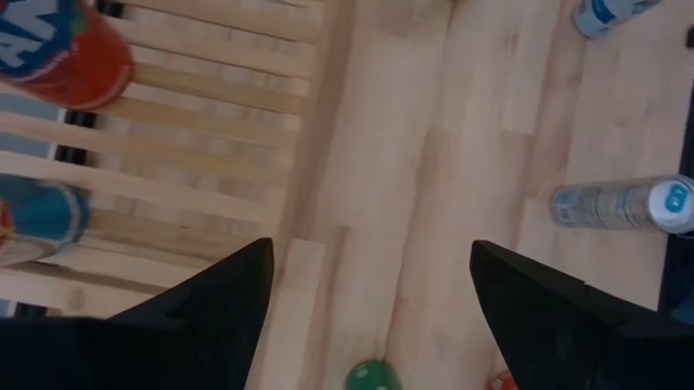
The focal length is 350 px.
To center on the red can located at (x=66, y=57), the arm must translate left.
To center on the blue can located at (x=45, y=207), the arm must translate left.
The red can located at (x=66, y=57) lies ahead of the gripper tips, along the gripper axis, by one hundred two millimetres.
